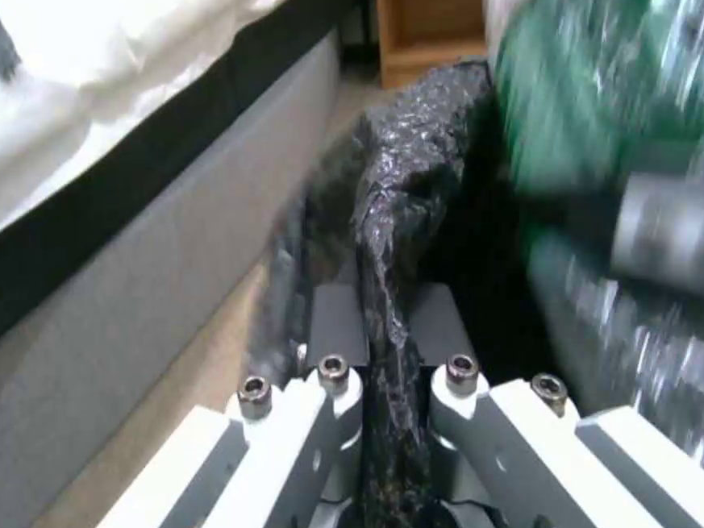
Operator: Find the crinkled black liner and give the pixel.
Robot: <404, 211>
